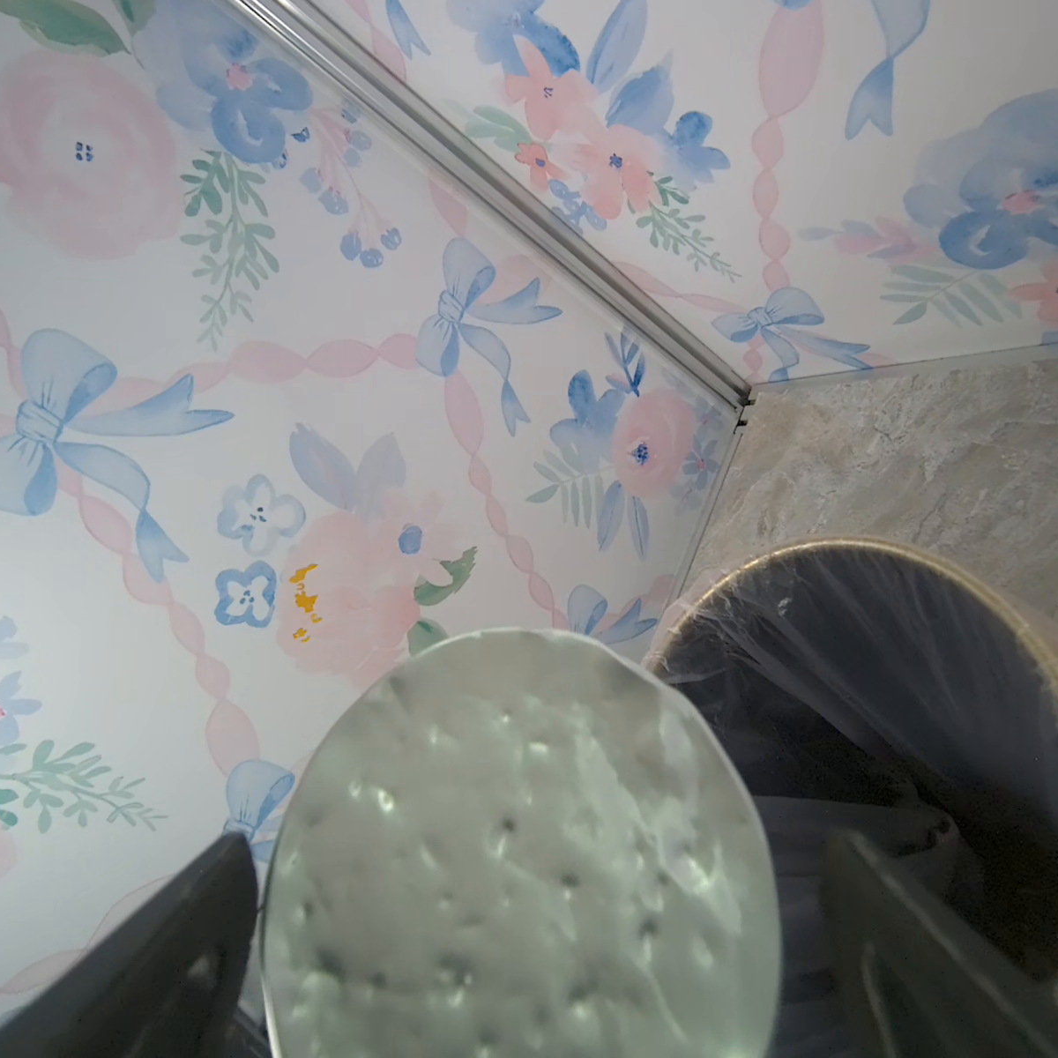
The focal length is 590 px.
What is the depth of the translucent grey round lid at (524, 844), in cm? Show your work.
Actual size ≈ 7.8 cm
Edge pixels: (277, 844), (765, 844)
Apparent size = 765 - 277 = 488 px
Depth = focal length × actual size / apparent size = 590 × 7.8 / 488 = 9.4 cm
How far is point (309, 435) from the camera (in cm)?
58.8
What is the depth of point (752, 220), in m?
0.56
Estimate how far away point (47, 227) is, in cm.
47.9
